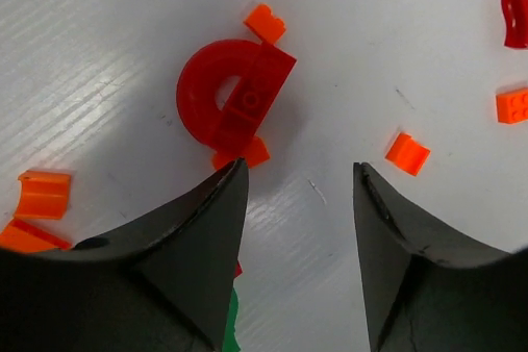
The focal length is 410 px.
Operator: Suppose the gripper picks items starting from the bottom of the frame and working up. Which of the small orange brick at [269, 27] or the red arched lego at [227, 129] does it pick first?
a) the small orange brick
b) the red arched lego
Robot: b)
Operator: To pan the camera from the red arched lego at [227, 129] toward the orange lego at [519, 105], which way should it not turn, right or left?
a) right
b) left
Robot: b)
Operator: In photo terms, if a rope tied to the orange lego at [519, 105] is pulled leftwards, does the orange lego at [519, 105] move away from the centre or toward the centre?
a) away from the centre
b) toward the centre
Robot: b)
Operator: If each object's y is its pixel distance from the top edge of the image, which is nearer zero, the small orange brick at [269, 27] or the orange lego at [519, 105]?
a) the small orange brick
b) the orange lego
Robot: a)
